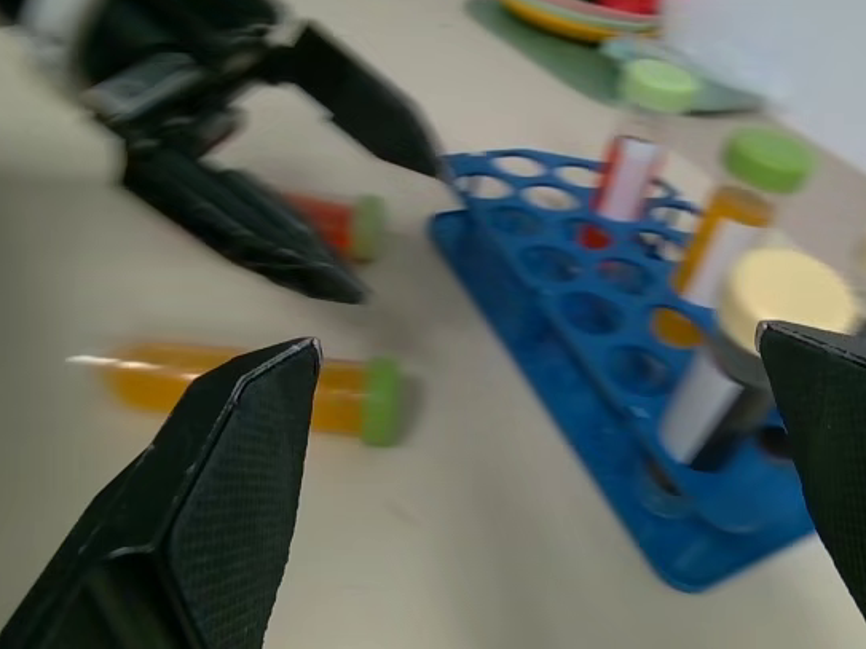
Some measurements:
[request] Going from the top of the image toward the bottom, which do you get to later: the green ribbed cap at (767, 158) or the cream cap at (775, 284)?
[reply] the cream cap
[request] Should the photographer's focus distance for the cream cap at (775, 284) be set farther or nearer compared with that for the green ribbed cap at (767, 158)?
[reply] nearer
